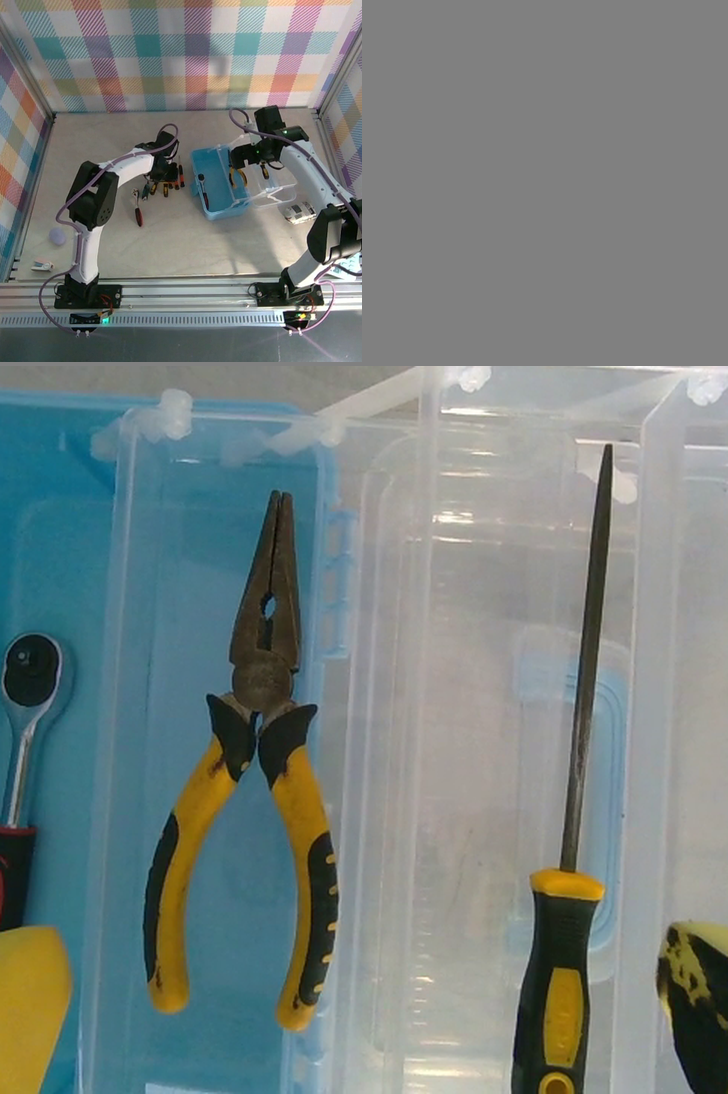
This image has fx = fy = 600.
### Need to know: does aligning with the yellow-and-black screwdriver at pixel 575,883 require a leftward move of the jaws? Answer yes or no.
No

### left or right to line up w/ the wrench at pixel 15,778?
Should be left.

### How much more must the gripper move forward for its fingers to be level with the yellow-and-black screwdriver at pixel 575,883 in cm?
Close to 5.0 cm.

